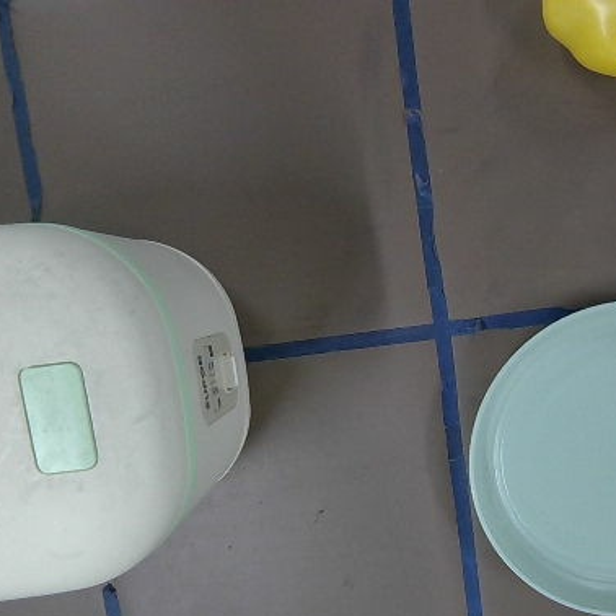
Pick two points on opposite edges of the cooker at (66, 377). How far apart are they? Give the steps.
Physical span: about 15.6 cm
Endpoints: (66, 227), (66, 589)
Apparent span = 589 - 227 = 362 px
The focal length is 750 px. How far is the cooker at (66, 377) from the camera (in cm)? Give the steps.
Distance from the camera = focal length * physical span / apparent span = 750 * 15.6 / 362 = 32.3 cm
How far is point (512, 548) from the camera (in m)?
0.48
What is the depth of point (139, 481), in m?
0.32
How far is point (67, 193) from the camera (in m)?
0.48
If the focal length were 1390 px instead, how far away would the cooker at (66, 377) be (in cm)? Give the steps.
Distance from the camera = focal length * physical span / apparent span = 1390 * 15.6 / 362 = 59.9 cm
